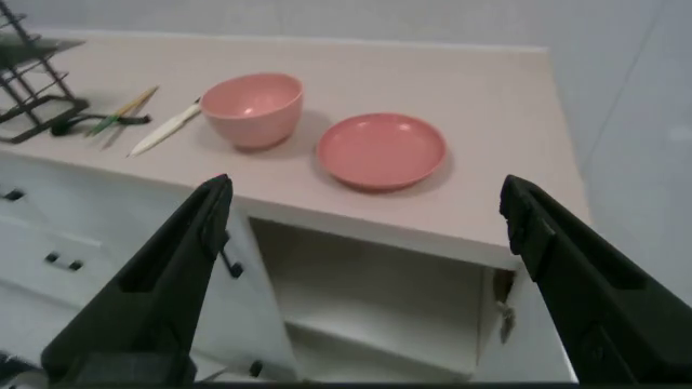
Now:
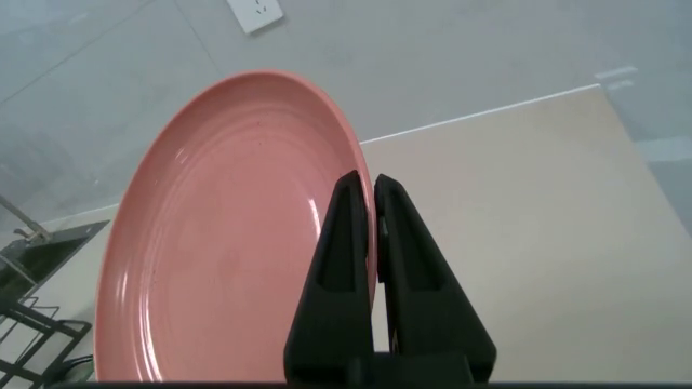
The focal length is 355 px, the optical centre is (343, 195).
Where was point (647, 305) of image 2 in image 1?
[528, 140]
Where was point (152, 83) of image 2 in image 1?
out of view
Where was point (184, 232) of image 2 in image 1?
out of view
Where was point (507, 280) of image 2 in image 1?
[455, 122]
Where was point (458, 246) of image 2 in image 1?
[427, 104]
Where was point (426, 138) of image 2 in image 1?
[415, 47]
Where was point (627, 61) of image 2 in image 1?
[563, 38]
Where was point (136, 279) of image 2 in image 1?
out of view
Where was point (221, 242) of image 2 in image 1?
out of view
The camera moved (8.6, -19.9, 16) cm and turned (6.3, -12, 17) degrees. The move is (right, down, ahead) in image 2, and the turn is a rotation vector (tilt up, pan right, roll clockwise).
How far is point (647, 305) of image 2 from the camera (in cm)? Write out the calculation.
Match in image 1: (528, 140)
Lens distortion: small
With the camera's turn undone = (528, 140) rotated by (-6.3, 12, -17) degrees = (606, 105)
Shift in y = 105 - 305 = -200 px
Pixels from centre = 105 - 195 = -90 px
Depth = (focal length * move down - pixels from centre * move ahead) / shift = (355 * (-19.9) - (-90) * 16) / (-200) = (-7064.5 - (-1440)) / (-200) = -5624.5 / (-200) = 28.1 cm
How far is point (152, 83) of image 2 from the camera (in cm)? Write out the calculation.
Match in image 1: out of view, so can't triangulate
Depth by eye: about 75.7 cm
